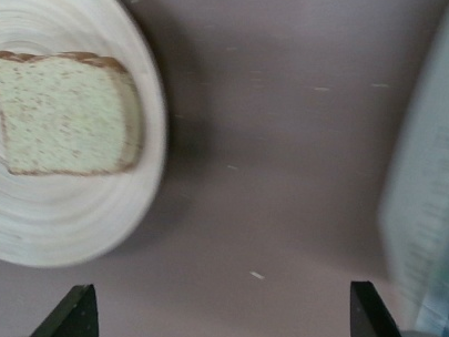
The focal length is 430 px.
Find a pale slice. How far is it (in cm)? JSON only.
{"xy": [68, 104], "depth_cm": 37.9}
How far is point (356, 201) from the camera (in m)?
0.382
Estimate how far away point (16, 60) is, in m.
0.381
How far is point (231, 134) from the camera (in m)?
0.390
